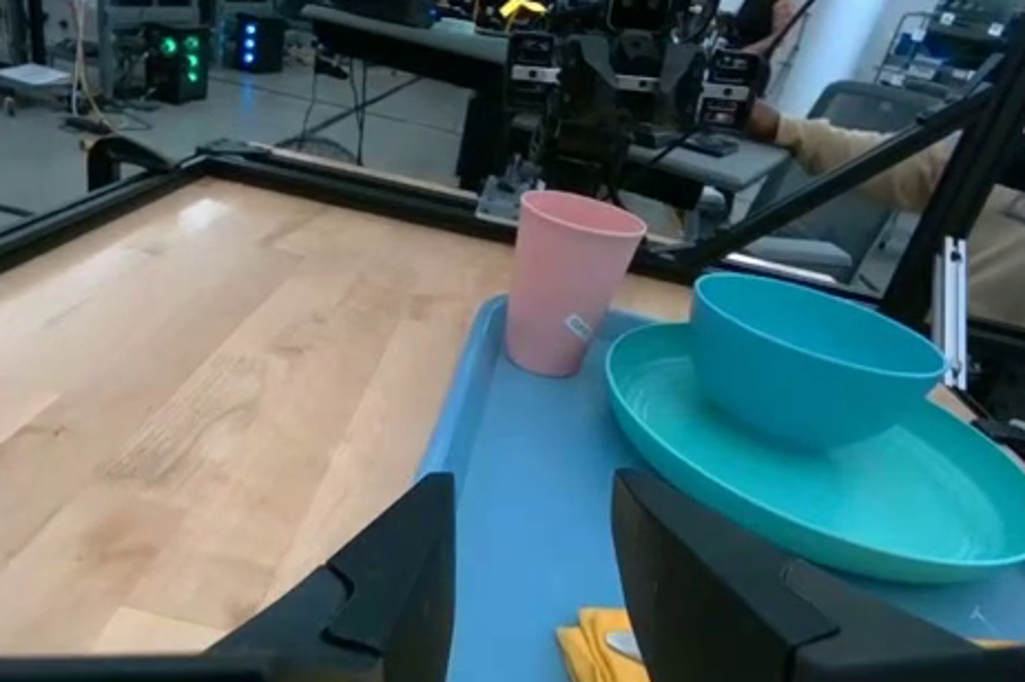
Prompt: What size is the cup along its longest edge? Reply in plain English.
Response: Roughly 4.8 inches at its longest.

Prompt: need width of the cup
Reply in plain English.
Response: It's about 2.6 inches across.

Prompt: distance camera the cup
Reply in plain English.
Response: It's roughly 16.9 inches from the lens.

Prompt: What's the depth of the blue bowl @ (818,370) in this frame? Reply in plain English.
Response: Around 15.0 inches.

